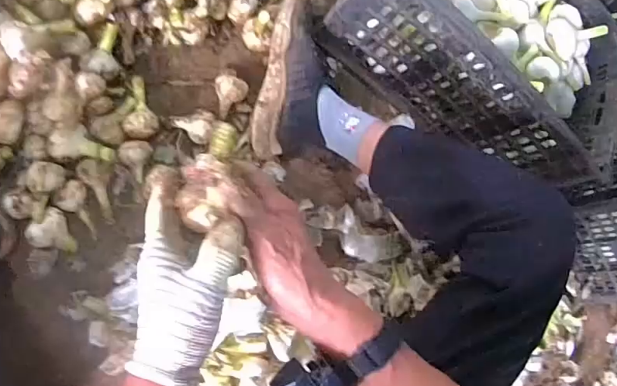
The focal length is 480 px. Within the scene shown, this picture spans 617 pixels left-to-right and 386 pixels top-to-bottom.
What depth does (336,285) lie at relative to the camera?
1.190 ft

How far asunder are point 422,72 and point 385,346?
0.485 meters

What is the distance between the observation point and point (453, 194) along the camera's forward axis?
1.790 ft

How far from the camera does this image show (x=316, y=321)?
355 millimetres

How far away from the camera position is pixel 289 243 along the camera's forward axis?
0.352 meters

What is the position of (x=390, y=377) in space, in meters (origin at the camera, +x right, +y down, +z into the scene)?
(0.072, 0.144, 0.358)

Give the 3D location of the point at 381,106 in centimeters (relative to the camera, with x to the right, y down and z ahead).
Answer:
(13.0, -14.5, 81.0)

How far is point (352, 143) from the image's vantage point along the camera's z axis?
64.6 cm

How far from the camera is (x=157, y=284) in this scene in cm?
31.7

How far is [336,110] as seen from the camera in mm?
671

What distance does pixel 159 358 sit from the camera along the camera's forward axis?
29.8 centimetres

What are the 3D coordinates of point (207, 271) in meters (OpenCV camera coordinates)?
(-0.067, 0.053, 0.314)

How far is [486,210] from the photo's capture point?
20.49 inches
